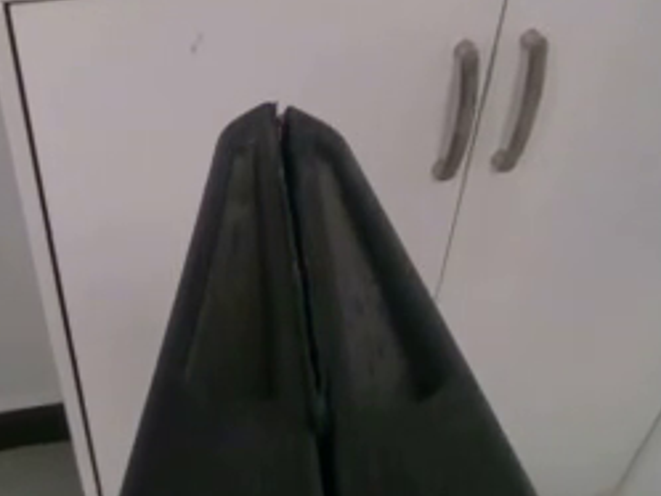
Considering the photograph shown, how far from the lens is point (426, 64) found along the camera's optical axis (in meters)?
0.411

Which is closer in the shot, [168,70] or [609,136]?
[168,70]

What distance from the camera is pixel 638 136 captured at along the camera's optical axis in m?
0.496

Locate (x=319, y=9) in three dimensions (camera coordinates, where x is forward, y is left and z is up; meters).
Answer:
(0.369, 0.005, 0.101)

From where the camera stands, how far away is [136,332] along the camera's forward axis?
0.488m

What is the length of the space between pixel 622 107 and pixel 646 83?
0.055 ft

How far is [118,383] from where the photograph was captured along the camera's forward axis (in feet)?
1.695

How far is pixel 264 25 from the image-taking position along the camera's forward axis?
1.202 feet

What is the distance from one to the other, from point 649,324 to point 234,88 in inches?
15.70

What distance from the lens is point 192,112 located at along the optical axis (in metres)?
0.388

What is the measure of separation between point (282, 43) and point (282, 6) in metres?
0.019

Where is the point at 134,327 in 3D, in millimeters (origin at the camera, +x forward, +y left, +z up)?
(486, 111, -45)

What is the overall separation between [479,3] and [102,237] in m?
0.210

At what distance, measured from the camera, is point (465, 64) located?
41.2 centimetres

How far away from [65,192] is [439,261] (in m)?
0.230

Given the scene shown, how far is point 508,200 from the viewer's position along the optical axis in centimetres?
50.7

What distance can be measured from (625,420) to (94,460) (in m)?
0.437

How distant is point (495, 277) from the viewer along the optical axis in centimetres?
56.1

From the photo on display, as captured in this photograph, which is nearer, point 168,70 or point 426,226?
point 168,70

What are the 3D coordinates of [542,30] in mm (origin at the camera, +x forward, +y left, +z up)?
(418, -97, 102)
